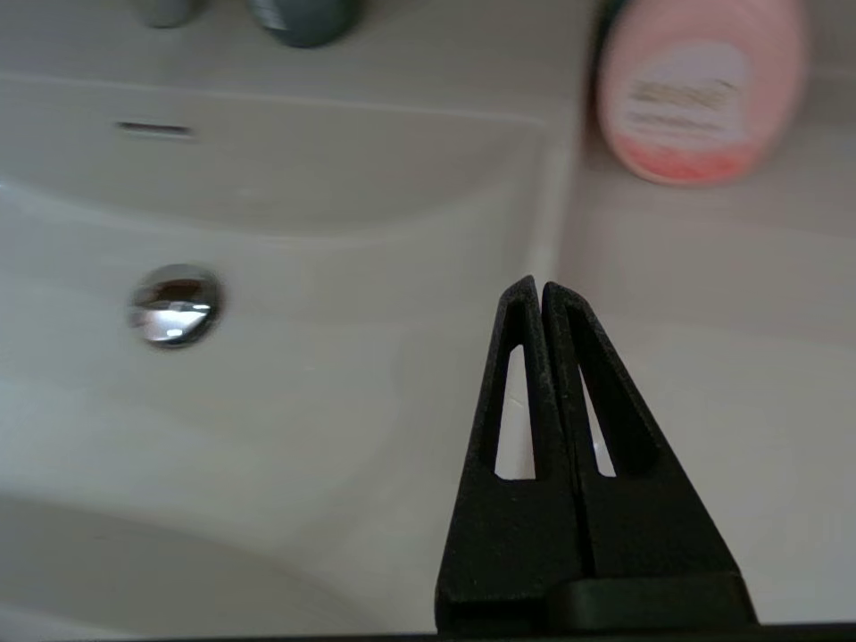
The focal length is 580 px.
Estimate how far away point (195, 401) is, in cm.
42.6
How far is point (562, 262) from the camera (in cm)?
37.2
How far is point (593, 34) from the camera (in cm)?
36.7
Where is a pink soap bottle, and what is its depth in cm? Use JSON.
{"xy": [704, 55], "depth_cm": 28.4}
